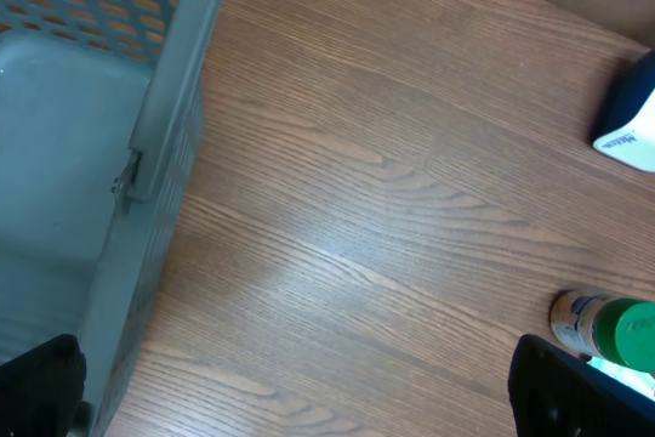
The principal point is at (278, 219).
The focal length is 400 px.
[request] What move, in mm along the camera axes (x forward, y right, z up), would bring the gripper's fingertips exactly to the round lid?
[reply] (269, 331, -63)
